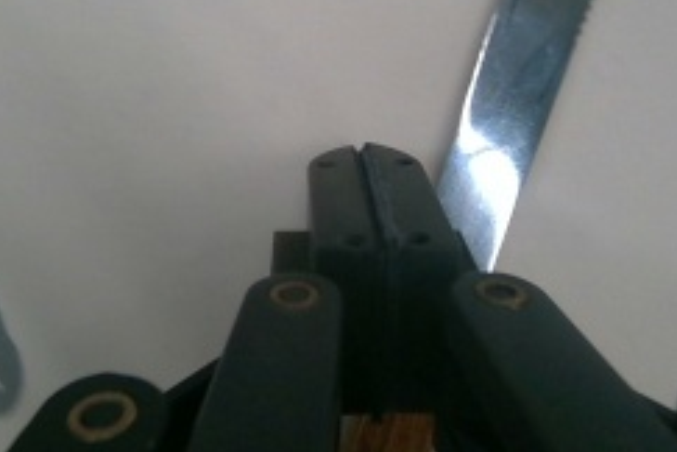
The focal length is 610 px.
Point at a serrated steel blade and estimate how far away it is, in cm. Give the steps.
Position in the image: (527, 65)
Edges: (488, 24), (569, 54)
Apparent size = √((569 - 488)² + (54 - 24)²) = 86 px
Physical size ≈ 1.6 cm
Distance = focal length × physical size / apparent size = 610 × 1.6 / 86 = 11.3 cm
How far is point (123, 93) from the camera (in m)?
0.12
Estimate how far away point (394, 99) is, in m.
0.11
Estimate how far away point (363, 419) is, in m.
0.08
